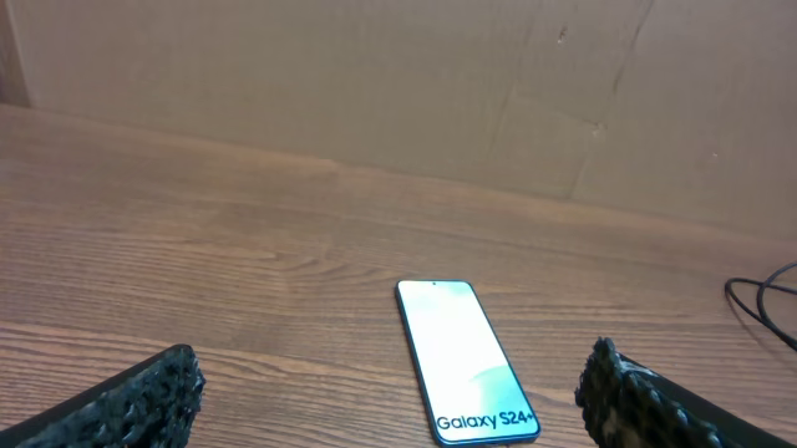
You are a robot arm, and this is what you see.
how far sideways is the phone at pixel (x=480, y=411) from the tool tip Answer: right: 0.056 m
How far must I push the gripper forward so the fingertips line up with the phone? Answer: 0.121 m
